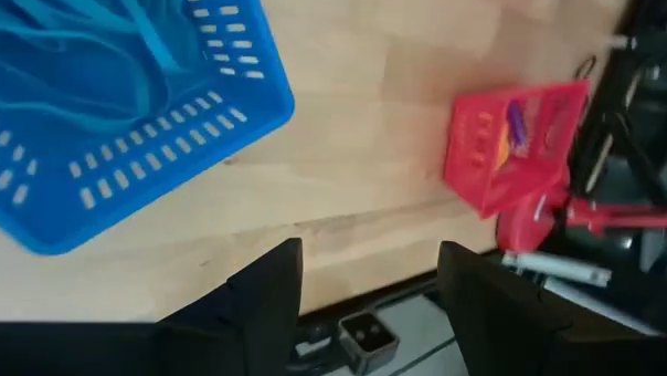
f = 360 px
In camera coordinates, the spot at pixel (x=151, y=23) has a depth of 16.5cm.
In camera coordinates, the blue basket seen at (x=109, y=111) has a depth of 17.4cm.
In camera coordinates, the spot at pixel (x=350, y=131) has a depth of 30.4cm.
